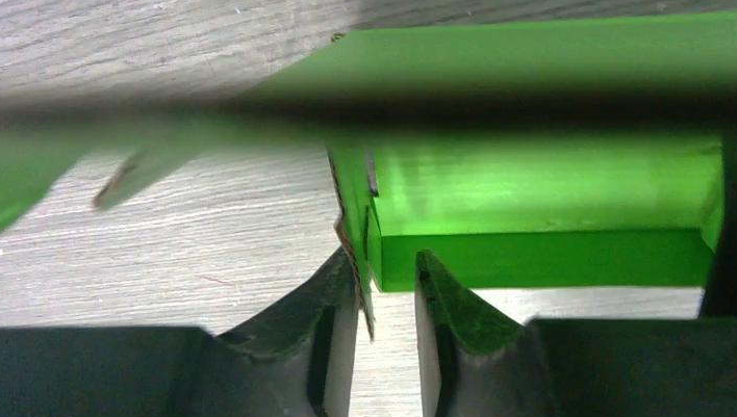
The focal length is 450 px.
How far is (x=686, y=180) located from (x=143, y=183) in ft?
0.635

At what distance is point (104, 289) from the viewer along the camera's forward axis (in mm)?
220

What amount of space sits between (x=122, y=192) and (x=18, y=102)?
43 millimetres

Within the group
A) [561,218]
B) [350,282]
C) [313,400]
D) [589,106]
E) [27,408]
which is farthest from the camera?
[561,218]

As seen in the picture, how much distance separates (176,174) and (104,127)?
27 millimetres

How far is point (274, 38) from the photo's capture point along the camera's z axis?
130 millimetres

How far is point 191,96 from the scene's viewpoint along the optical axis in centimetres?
14.6

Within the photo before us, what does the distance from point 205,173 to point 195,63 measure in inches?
1.66

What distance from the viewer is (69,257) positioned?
207mm

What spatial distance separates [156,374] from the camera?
32mm

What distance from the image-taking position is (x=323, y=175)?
16.1 centimetres

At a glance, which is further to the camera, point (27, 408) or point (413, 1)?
point (413, 1)

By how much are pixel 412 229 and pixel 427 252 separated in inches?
1.62

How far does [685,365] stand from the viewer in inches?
1.21

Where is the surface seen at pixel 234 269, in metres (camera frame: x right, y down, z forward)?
(-0.058, 0.027, 0.201)

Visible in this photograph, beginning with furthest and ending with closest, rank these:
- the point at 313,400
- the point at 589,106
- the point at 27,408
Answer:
the point at 589,106 → the point at 313,400 → the point at 27,408

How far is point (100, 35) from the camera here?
0.135 meters

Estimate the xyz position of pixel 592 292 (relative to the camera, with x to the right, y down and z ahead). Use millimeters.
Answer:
(96, 36, 188)

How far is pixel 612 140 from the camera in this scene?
0.453 ft

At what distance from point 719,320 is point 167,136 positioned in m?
0.160

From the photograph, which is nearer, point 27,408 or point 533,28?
point 27,408

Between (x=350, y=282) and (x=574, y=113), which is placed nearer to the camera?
(x=350, y=282)

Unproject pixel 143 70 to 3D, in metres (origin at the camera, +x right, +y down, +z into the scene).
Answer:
(-0.069, -0.043, 0.141)
